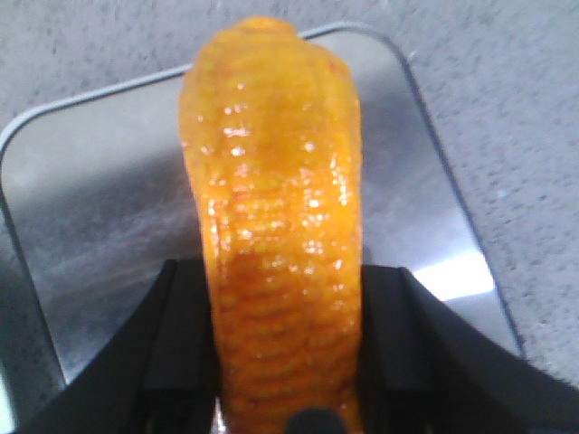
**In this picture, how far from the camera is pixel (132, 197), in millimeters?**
I'd estimate 150 mm.

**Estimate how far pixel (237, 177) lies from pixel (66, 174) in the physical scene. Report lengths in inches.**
approx 3.6 in

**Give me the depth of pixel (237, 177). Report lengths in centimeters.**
Close to 8.9 cm.

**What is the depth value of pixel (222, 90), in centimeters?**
That's 8.9 cm.

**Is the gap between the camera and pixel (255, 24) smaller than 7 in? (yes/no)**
yes

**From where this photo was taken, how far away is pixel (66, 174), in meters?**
It's about 0.151 m away.

